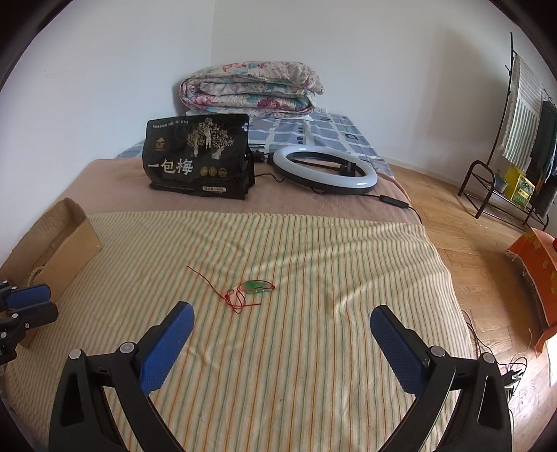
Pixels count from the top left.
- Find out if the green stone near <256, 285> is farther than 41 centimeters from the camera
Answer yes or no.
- No.
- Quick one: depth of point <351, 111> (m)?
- Approximately 1.282 meters.
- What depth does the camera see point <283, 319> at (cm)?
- It's about 22.1 centimeters away.
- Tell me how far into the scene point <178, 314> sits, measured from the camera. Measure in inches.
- Its depth is about 3.5 inches.
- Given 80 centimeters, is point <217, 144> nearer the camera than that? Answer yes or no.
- Yes.
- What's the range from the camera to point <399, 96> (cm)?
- Maybe 111.3 centimeters.
